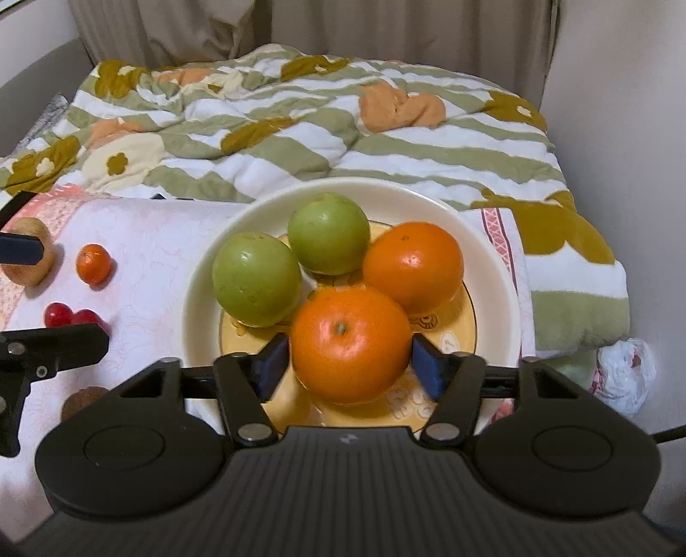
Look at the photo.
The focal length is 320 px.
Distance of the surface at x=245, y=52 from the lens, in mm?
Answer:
I'd say 1073 mm.
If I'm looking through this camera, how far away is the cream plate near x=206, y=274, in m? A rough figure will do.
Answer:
The depth is 0.19 m.
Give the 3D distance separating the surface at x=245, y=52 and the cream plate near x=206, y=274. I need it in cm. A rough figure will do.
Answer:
Best guess: 129 cm.
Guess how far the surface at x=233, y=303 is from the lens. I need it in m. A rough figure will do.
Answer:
0.17 m, roughly.
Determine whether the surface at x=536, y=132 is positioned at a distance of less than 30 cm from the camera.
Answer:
no
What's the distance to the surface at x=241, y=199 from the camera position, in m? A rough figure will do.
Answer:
0.52 m.
